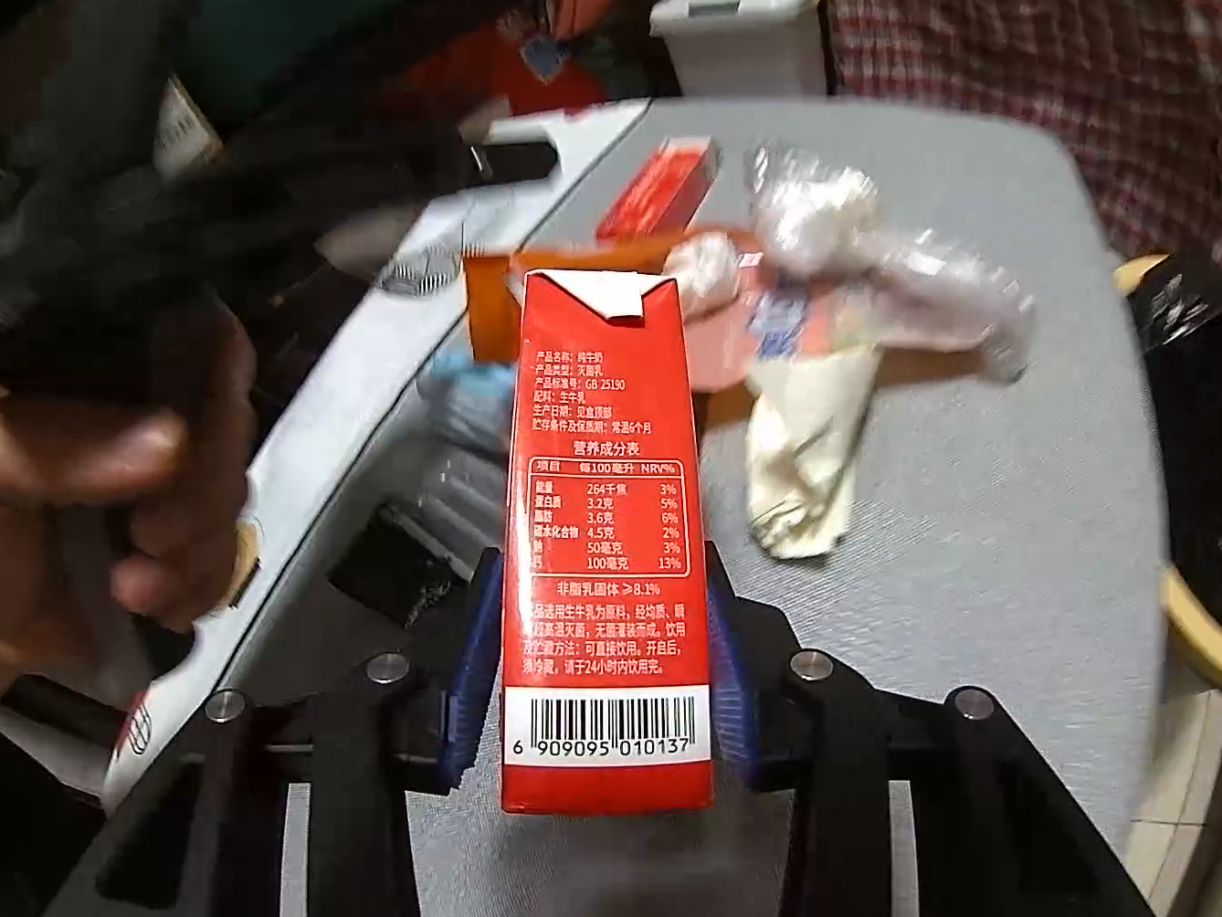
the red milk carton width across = 3.6 centimeters
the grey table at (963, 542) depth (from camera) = 16.3 centimeters
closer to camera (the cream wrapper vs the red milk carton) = the red milk carton
